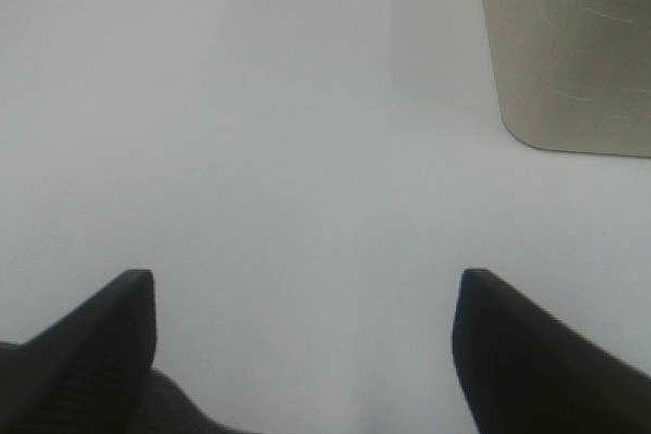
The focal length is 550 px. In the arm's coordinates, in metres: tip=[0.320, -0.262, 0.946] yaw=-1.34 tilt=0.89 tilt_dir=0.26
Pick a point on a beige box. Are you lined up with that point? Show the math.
Beige box: pixel (568, 33)
Spot straight below the gripper: (310, 417)
Offset right in the picture ≈ 0.157 m
Offset up in the picture ≈ 0.200 m
Picture right, in the arm's axes = (cos(yaw), sin(yaw)) = (cos(-1.34), sin(-1.34)) = (0.229, -0.973)
Picture up, in the arm's axes = (-sin(yaw), cos(yaw)) = (0.973, 0.229)
Move = offset right * picture right + offset up * picture up = 0.157 * (0.229, -0.973) + 0.200 * (0.973, 0.229) = (0.231, -0.107) m
Goal = tip + move = (0.320, -0.262) + (0.231, -0.107) = (0.551, -0.369) m
Length of the move = sqrt(0.231^2 + (-0.107)^2) = 0.255 m
Lined up (within 0.02 m)? 0.255 >= 0.02, so no
